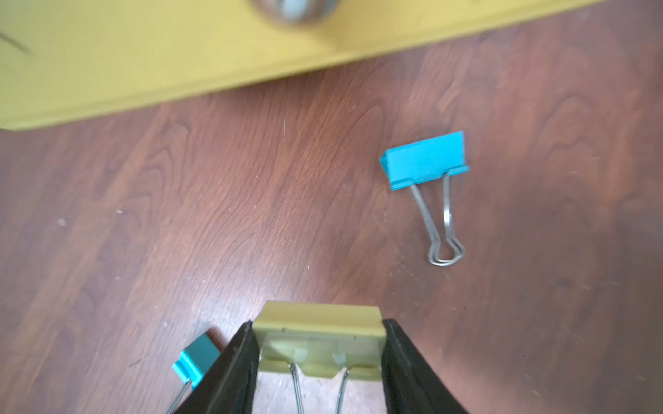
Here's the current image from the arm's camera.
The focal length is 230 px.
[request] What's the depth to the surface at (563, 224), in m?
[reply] It's 0.162 m away.
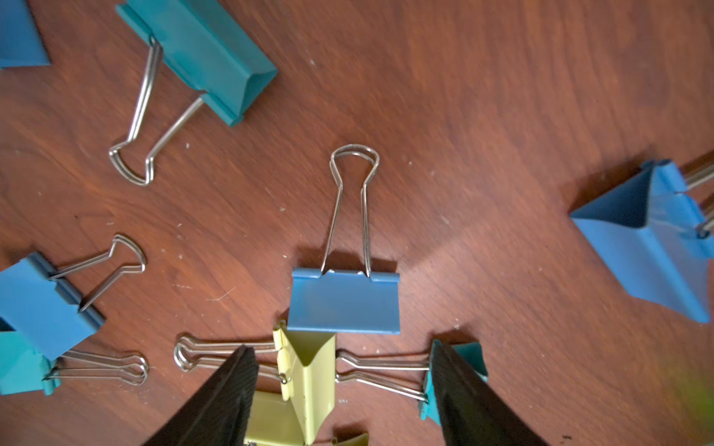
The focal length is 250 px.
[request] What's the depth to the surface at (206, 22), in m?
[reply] It's 0.081 m away.
